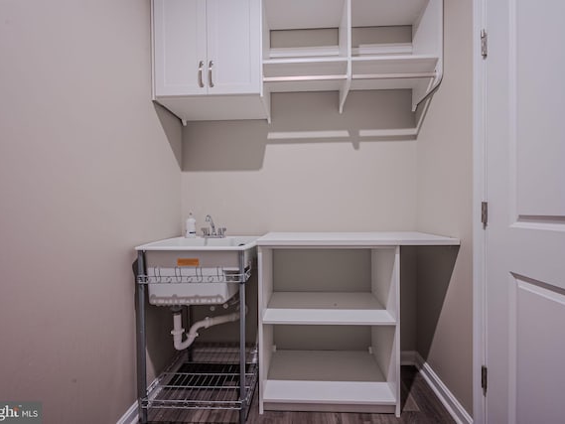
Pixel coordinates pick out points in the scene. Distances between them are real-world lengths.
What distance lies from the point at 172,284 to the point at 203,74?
115cm

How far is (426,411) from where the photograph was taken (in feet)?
4.44

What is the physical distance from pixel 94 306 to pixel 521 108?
1.78 m

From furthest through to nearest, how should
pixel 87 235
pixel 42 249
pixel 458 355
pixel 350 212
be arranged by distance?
pixel 350 212 > pixel 458 355 > pixel 87 235 > pixel 42 249

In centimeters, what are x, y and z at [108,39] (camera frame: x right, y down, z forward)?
(-79, -79, 121)

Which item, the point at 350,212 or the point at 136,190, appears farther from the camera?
the point at 350,212

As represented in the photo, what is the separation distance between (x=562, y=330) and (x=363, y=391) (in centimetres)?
97

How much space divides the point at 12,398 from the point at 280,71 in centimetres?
183

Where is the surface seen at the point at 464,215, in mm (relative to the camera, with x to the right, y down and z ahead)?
(885, 20, 1236)

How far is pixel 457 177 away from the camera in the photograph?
51.0 inches

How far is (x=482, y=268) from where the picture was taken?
3.62 ft

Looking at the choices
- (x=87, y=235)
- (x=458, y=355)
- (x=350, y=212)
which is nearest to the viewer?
(x=87, y=235)

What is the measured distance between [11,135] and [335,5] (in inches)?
69.2

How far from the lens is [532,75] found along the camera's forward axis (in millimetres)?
830

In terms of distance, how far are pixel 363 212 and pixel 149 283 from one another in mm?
1402

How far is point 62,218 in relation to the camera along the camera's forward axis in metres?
0.96

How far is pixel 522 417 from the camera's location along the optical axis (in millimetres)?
904

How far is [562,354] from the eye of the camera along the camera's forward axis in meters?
0.76

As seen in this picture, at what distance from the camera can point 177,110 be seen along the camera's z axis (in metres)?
1.74

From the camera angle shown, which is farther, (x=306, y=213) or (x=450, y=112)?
(x=306, y=213)

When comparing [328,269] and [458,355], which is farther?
[328,269]

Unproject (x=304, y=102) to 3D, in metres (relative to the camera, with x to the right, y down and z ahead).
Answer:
(0.16, -0.79, 1.87)

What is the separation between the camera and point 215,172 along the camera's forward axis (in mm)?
1932
